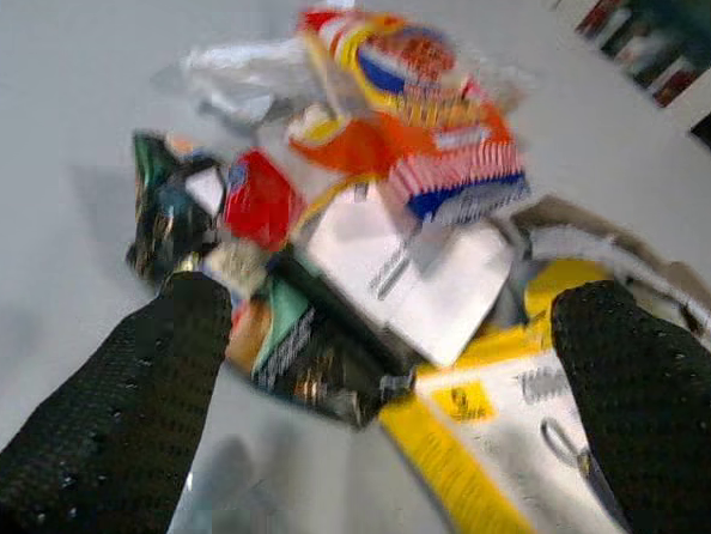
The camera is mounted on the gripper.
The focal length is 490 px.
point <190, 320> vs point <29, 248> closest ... Point <190, 320>.
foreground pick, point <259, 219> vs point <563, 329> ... Point <563, 329>.
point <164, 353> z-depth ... 7.0 cm.
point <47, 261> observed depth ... 16.4 cm.
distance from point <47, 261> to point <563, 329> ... 16.0 cm.
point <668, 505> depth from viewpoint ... 6.6 cm.
